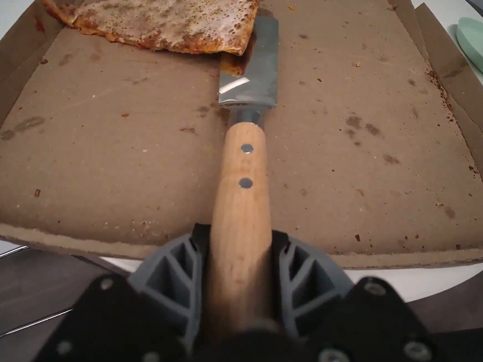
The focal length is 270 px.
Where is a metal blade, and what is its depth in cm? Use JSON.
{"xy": [249, 75], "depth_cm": 20.6}
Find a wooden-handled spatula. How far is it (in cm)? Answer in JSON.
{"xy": [237, 281], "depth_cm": 9.0}
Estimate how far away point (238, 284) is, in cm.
8.9
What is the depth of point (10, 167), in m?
0.164
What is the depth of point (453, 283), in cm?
16.9
